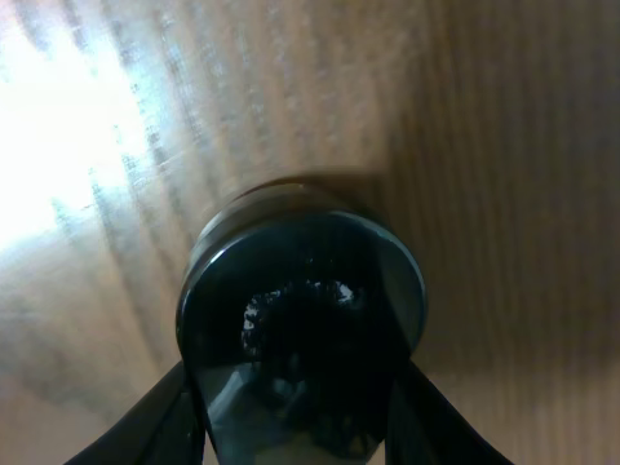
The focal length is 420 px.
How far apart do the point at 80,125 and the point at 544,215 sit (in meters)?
0.096

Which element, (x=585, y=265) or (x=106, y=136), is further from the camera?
(x=585, y=265)

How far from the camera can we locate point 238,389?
0.078 metres

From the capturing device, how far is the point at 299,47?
7.5cm

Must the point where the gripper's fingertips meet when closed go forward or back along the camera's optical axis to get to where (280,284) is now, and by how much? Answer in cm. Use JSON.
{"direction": "back", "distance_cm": 2.4}

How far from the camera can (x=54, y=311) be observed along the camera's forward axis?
3.46 inches

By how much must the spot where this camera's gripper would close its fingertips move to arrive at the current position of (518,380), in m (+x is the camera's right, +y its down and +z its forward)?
(0.060, 0.004, 0.015)

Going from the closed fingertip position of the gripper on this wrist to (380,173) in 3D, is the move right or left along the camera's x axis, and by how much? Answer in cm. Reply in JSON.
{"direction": "right", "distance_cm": 2.0}

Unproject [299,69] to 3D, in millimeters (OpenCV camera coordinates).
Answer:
(-2, -30, 76)

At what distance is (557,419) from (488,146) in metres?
0.082

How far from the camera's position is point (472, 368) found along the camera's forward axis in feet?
0.352

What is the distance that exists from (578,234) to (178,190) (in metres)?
0.088

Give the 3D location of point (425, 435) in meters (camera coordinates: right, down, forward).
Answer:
(0.018, 0.032, 0.066)

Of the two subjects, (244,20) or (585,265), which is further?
(585,265)

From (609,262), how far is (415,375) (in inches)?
2.17

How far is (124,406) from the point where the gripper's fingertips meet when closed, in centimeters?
4.0

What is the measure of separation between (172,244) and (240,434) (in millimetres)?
40

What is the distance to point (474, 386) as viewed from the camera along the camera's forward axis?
11.0 cm

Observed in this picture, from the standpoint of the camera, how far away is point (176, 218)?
8.4 centimetres

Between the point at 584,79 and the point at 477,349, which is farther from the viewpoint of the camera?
the point at 477,349

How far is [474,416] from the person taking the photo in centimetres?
11.4

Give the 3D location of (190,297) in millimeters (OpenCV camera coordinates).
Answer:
(-20, 11, 70)

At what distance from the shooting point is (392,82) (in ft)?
0.260

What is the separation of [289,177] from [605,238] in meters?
0.073

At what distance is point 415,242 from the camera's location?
92 millimetres
